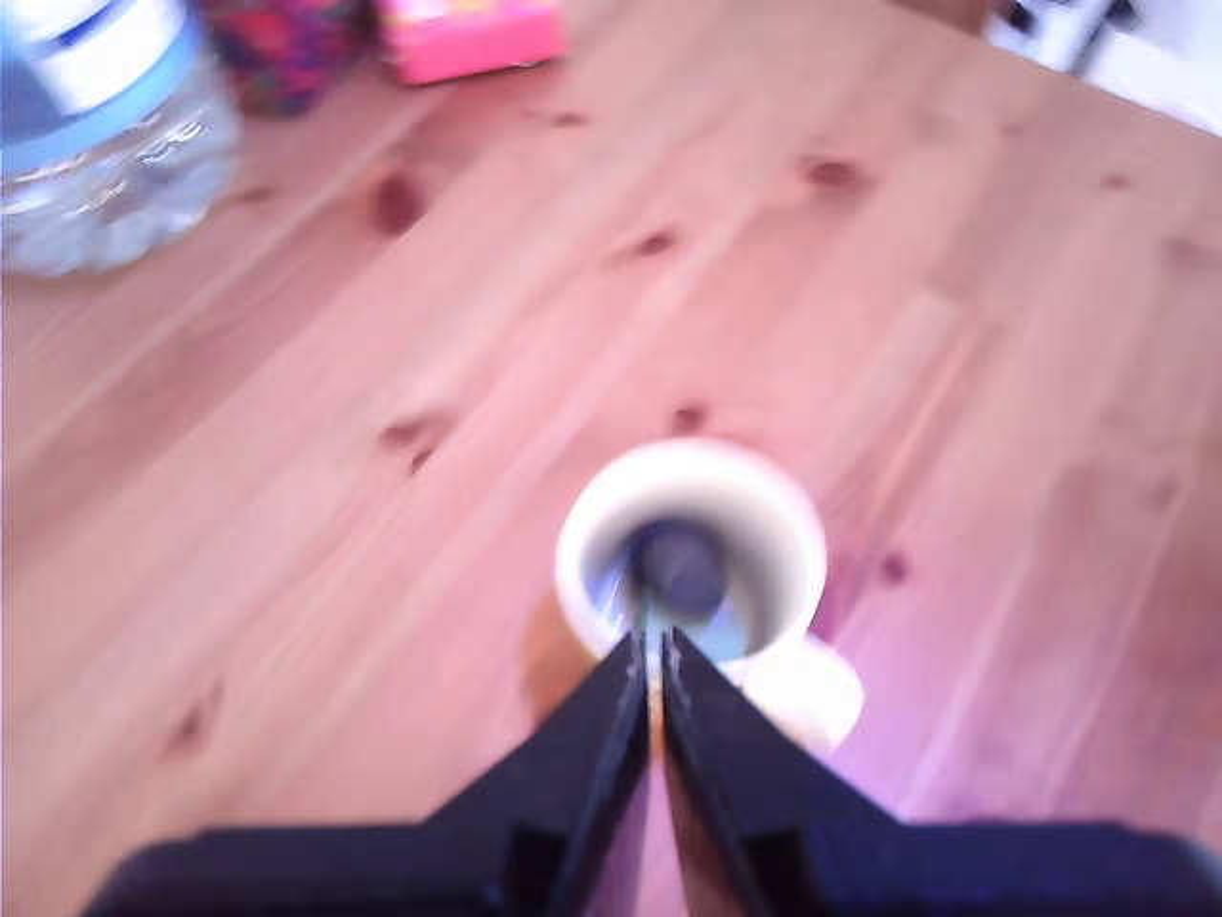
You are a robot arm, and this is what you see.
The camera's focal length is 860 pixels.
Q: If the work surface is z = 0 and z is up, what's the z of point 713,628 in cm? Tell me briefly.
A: It's 1.7 cm up.
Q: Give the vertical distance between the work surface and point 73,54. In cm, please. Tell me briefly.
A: Its height is 11.2 cm.
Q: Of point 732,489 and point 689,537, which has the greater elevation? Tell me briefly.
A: It's point 732,489.
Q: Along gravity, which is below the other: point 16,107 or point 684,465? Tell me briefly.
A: Point 684,465 is lower.
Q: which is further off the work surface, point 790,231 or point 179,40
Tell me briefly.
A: It's point 179,40.
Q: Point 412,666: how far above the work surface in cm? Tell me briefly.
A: It's 0.0 cm up.
